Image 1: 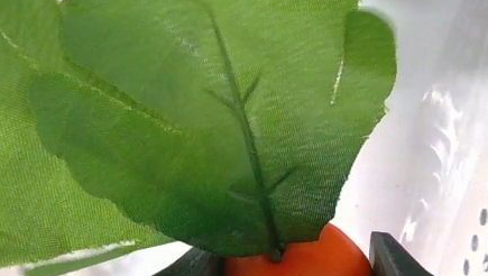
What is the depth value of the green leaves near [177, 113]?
About 9.5 cm.

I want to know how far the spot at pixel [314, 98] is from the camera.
Roughly 9.9 cm from the viewpoint.

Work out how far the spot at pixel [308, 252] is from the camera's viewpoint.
11.6 cm.

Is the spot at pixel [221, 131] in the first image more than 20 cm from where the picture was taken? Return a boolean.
false

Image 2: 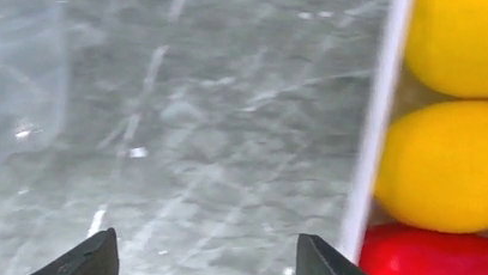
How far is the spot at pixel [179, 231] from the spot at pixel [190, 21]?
approx 12.1 cm

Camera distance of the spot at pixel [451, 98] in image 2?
26.3 cm from the camera.

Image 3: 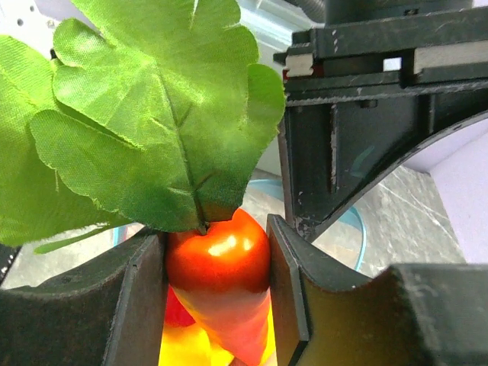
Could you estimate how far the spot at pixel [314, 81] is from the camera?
It's about 13.1 cm away.

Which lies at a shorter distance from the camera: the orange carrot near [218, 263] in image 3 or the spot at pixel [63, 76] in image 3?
Looks like the spot at pixel [63, 76] in image 3.

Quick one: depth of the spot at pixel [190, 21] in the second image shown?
Depth: 29.7 cm.

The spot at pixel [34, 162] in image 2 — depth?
Somewhere near 30.8 cm.

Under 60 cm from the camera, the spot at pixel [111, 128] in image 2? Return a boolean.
true

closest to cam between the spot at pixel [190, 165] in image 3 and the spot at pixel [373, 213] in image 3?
The spot at pixel [190, 165] in image 3 is closest.

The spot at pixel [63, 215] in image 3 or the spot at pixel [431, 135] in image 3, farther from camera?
The spot at pixel [431, 135] in image 3, I'd say.

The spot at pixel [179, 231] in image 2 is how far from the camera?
Approximately 30.2 cm.

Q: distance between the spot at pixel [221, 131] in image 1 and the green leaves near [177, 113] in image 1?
0.9 cm

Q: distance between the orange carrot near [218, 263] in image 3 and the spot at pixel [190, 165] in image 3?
Close to 3.8 cm.

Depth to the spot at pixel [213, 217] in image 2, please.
Depth: 30.0 cm.

